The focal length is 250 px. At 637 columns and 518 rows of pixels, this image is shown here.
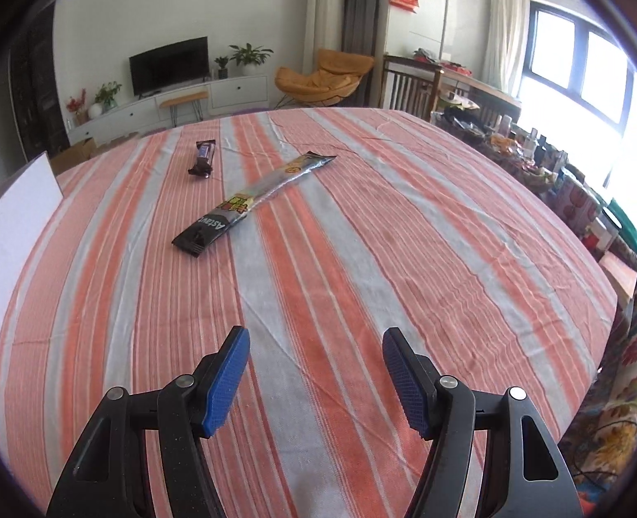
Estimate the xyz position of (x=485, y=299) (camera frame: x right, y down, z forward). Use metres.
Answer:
(0.140, 0.033, 0.178)

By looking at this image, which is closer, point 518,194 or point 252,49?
point 518,194

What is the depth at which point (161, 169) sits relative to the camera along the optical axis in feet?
1.007

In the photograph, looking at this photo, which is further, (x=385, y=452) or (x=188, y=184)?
(x=188, y=184)

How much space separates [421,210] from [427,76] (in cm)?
212.3

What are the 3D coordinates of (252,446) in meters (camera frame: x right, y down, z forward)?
(-0.034, 0.098, 0.104)

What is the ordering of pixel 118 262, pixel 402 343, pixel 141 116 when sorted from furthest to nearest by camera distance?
pixel 141 116
pixel 118 262
pixel 402 343

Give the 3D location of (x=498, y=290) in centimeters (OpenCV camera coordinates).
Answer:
(16.2, 2.7, 18.6)

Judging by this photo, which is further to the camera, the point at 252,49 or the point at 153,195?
the point at 252,49

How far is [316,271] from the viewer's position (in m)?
0.190

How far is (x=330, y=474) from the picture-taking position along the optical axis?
0.312ft

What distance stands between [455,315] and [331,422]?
11.7 centimetres

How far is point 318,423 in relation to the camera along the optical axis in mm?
116

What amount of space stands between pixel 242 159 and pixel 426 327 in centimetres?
30.1

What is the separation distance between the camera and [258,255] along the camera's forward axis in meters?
0.198

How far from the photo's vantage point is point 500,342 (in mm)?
149

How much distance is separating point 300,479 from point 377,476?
4.0cm

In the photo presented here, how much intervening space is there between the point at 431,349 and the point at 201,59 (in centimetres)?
300.2

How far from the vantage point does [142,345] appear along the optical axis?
13.5cm

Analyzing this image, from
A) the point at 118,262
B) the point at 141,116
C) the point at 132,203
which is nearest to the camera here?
the point at 118,262

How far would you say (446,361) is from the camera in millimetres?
142

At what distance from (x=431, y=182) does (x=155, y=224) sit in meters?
0.338

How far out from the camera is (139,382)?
0.385 feet
